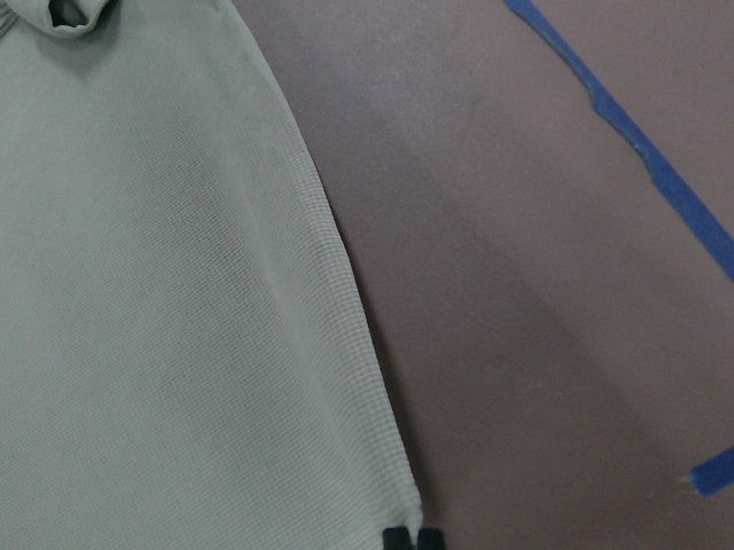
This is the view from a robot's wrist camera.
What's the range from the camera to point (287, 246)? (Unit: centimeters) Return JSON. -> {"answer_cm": 24.7}
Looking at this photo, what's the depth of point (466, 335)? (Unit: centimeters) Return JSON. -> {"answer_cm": 22.2}
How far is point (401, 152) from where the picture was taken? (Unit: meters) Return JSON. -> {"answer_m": 0.247}
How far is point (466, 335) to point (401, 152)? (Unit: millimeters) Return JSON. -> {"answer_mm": 89}
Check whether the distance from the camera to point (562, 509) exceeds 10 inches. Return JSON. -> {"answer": false}
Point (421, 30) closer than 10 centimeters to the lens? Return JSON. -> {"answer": false}
